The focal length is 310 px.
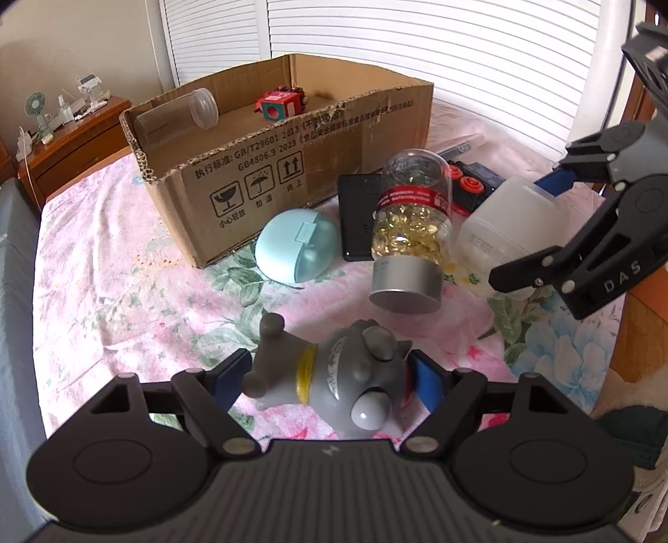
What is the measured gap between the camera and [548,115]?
0.373 meters

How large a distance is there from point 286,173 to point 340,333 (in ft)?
0.396

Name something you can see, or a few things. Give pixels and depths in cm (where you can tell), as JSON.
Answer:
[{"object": "clear jar", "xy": [184, 115]}, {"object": "box", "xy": [292, 176], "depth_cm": 20.3}, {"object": "teal case", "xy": [297, 247], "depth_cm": 18.4}, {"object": "red toy car", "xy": [282, 107], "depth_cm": 29.8}]

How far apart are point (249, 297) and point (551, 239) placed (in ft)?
0.642

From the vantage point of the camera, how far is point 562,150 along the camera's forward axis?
392 mm

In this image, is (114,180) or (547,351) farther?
(114,180)

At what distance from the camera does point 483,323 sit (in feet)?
0.563

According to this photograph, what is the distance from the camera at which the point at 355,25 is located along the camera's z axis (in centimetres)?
48.8

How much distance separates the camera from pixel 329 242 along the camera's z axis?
192mm

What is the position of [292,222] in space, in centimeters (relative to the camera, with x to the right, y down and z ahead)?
(-2.4, -3.7, 19.7)

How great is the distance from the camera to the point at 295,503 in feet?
0.142

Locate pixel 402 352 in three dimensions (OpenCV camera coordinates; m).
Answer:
(0.033, 0.032, 0.134)

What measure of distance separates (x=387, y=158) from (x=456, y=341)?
0.560ft

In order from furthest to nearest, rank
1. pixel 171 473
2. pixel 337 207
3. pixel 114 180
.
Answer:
pixel 114 180 > pixel 337 207 > pixel 171 473

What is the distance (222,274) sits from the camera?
200 mm

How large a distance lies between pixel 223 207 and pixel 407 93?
0.573 ft

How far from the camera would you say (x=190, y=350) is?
16.6 centimetres

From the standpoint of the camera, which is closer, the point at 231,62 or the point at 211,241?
the point at 211,241
